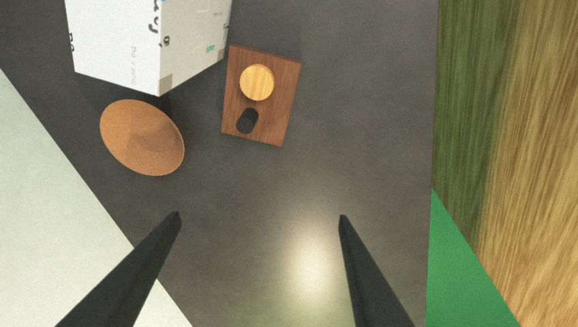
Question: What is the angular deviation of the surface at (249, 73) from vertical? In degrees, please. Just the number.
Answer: 90

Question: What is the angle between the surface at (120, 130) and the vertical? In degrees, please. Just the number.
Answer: 42

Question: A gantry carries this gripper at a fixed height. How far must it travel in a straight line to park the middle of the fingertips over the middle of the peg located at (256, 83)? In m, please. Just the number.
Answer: 0.04

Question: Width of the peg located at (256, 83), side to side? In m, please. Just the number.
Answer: 0.04

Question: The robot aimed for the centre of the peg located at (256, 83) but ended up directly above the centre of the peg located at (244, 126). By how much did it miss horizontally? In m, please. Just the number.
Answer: 0.05

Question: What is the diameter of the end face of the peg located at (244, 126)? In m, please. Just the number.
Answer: 0.02

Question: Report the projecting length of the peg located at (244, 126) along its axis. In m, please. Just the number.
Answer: 0.04

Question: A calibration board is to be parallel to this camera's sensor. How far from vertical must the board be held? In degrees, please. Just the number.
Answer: 59

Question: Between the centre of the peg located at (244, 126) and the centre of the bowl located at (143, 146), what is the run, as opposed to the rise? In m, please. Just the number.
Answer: 0.16

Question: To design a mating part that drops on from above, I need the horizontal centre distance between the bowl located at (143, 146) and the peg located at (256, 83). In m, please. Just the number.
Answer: 0.19

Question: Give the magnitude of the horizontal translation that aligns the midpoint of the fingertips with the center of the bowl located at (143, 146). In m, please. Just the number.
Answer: 0.22

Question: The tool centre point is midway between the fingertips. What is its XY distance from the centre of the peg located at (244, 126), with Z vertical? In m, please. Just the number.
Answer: 0.07

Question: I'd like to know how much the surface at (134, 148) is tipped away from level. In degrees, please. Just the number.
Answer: 48

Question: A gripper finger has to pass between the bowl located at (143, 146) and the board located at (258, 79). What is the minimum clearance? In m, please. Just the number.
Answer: 0.05

